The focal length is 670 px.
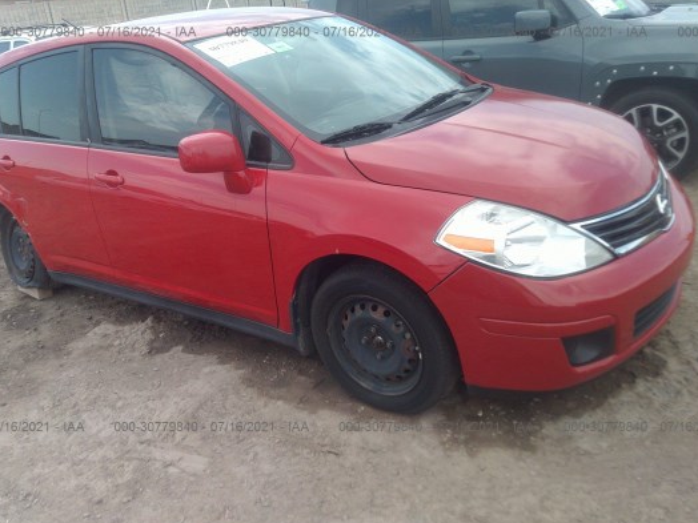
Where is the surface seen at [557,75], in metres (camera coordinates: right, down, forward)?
(1.72, -1.54, 5.62)

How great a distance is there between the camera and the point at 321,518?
2478mm

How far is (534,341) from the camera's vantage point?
8.15 ft

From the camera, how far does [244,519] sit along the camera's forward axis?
2516 millimetres

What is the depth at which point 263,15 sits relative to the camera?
384 cm

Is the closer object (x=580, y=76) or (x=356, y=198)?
(x=356, y=198)

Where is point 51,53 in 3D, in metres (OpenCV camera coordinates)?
(-1.75, -1.22, 3.92)

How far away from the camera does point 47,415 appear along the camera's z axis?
10.9 ft

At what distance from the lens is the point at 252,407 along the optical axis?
318cm

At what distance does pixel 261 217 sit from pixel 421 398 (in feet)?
3.42

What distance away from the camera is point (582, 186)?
261 cm

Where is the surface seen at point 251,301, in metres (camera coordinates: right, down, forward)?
(-0.47, 0.19, 3.21)

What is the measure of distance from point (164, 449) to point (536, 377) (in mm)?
1636

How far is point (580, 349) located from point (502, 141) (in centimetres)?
93

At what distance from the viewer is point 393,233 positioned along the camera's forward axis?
259cm

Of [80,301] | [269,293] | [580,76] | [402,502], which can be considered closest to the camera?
[402,502]

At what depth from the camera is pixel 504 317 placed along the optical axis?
97.6 inches

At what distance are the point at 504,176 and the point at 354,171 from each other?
594mm

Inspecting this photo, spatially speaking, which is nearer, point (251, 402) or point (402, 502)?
point (402, 502)

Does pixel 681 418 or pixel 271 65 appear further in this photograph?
pixel 271 65

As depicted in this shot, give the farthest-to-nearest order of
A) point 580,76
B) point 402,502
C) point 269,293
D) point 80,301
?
point 580,76 → point 80,301 → point 269,293 → point 402,502

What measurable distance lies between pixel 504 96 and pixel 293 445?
2126 millimetres

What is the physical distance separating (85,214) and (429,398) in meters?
2.22
